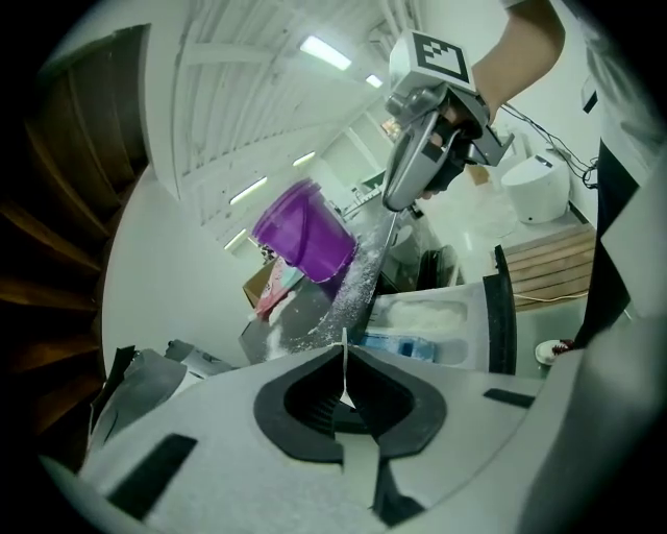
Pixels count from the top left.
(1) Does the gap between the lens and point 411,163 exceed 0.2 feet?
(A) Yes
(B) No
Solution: A
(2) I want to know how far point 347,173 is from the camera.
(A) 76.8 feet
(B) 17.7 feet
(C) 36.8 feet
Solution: B
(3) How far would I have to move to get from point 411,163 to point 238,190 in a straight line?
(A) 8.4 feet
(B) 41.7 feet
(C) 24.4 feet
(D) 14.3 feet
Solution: D
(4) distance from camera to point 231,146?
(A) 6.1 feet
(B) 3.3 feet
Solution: A
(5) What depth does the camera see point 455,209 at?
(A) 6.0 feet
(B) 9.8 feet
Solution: A
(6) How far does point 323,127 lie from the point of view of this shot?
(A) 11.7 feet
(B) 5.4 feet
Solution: A
